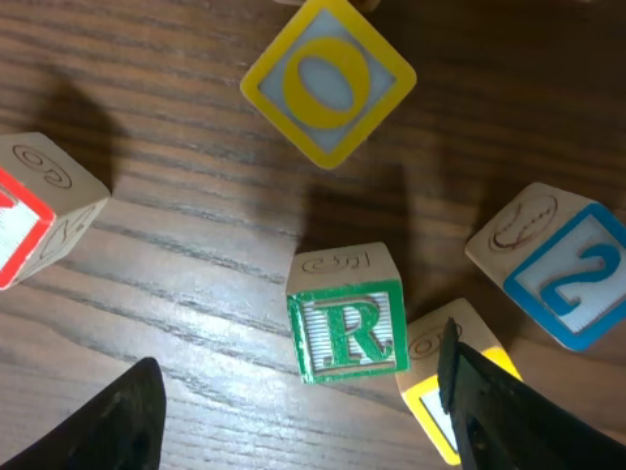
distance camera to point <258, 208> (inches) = 5
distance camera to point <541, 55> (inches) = 5
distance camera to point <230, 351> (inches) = 6
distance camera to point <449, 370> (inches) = 4
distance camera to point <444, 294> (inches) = 6
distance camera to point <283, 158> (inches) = 5
